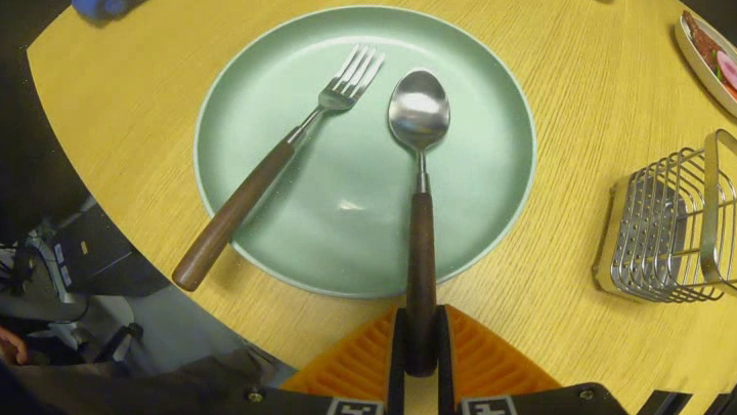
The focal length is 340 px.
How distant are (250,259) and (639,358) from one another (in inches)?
10.29

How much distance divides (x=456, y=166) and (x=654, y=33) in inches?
15.14

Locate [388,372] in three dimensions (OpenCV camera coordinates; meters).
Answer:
(0.004, 0.060, 0.094)

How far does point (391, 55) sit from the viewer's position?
21.4 cm

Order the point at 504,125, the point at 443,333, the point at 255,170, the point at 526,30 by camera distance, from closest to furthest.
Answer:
the point at 443,333, the point at 255,170, the point at 504,125, the point at 526,30

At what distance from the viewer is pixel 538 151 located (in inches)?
7.80

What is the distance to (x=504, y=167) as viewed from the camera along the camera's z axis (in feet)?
0.597

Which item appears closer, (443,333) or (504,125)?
(443,333)

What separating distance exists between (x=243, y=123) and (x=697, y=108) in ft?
1.444

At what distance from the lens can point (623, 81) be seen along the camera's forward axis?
220 mm

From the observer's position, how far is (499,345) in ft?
0.340

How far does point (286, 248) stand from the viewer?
0.172 m

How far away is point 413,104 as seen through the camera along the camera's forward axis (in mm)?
194

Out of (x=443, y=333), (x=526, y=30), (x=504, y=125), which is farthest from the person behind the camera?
(x=526, y=30)

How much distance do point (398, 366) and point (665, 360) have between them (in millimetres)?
231

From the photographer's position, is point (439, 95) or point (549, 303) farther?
point (439, 95)

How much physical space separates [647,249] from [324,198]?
195 millimetres

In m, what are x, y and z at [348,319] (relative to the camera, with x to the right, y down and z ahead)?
(-0.012, 0.069, 0.172)

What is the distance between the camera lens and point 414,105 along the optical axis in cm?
19.4

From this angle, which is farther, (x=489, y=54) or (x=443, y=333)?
(x=489, y=54)

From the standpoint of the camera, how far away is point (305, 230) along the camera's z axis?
0.180m

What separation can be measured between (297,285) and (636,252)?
0.623 feet

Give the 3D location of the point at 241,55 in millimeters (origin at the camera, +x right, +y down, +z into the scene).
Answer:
(-89, -112, 191)
